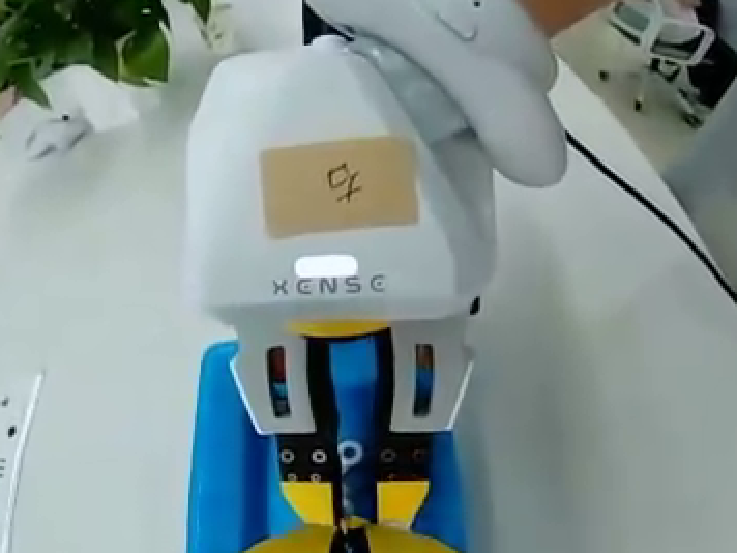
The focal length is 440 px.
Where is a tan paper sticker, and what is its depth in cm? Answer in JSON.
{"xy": [352, 183], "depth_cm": 6.9}
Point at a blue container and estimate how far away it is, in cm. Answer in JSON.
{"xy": [239, 508], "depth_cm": 21.9}
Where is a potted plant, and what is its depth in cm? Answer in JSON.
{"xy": [77, 15], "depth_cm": 32.2}
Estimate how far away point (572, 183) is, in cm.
33.5
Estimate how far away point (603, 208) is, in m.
0.315
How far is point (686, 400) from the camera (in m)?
0.219
